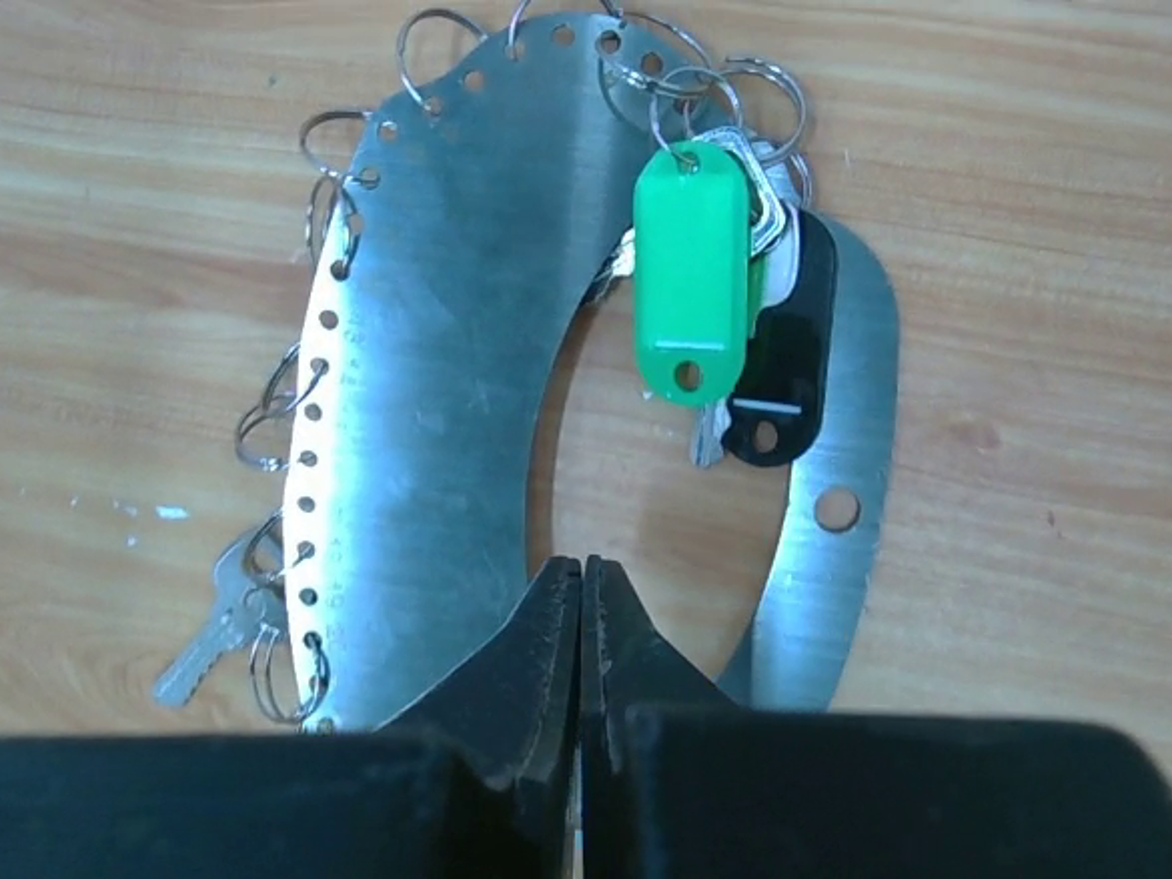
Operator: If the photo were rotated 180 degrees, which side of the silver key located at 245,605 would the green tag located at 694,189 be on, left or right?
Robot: Left
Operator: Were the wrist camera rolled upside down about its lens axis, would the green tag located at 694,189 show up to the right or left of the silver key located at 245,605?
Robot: Left
